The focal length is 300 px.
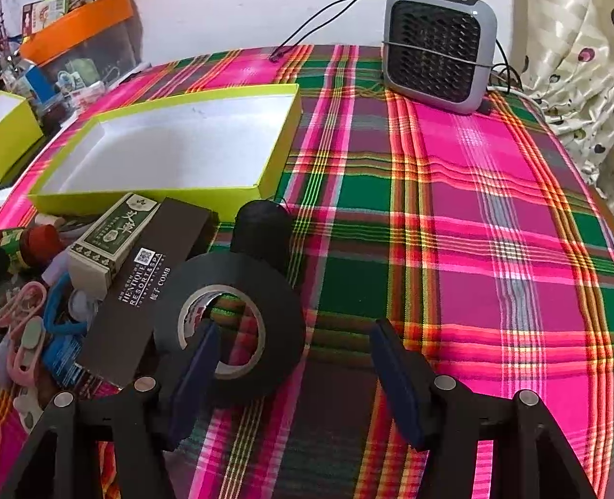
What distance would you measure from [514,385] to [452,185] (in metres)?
0.15

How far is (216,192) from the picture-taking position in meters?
0.17

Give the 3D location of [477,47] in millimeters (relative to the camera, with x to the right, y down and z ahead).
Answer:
(162, -187, 198)

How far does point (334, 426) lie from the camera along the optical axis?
0.405 feet

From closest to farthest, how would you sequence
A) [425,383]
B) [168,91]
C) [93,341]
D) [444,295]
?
[425,383]
[93,341]
[444,295]
[168,91]

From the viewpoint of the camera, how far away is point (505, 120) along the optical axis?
266 millimetres

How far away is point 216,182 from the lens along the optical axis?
226mm

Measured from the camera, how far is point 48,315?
0.13 metres

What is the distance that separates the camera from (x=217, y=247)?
0.623ft

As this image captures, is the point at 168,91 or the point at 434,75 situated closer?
the point at 434,75

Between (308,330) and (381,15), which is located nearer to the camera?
(308,330)

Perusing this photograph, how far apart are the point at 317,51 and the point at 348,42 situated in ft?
0.54

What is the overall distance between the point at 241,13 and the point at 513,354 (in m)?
0.71

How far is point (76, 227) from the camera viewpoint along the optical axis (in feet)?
0.62

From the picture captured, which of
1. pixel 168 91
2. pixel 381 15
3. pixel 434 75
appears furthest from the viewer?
pixel 381 15

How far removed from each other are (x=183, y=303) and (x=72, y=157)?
0.30 metres

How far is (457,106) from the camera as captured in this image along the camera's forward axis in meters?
0.26

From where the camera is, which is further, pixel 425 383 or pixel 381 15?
pixel 381 15

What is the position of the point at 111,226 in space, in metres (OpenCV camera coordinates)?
(-0.115, -0.013, 0.150)

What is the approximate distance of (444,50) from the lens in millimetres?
221

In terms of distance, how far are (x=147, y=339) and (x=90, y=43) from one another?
0.66m

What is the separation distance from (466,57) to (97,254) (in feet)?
1.09

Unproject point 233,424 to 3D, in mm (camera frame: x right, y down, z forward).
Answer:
(-36, 87, 126)
